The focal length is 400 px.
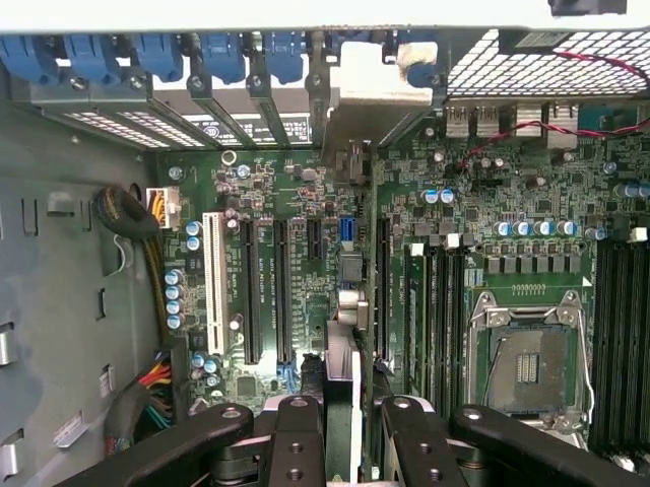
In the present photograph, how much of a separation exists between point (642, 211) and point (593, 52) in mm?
169

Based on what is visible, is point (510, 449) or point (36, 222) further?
point (36, 222)

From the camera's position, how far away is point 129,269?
8.67 inches

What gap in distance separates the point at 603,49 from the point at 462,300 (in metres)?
0.16

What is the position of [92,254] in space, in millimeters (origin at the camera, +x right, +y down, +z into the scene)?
(-109, 3, 186)

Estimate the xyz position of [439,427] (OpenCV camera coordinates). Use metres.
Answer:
(0.029, 0.045, 0.100)

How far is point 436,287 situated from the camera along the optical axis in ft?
0.83

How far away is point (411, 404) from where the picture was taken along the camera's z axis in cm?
10.8

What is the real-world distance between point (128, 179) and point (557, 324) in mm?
275

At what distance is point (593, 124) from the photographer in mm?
239

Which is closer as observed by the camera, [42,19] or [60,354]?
[42,19]

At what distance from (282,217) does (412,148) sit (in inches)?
3.58

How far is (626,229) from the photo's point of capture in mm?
234

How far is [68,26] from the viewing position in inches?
3.75

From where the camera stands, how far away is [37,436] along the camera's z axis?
147 mm

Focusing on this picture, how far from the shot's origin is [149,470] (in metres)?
0.08

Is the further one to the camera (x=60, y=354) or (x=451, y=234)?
(x=451, y=234)
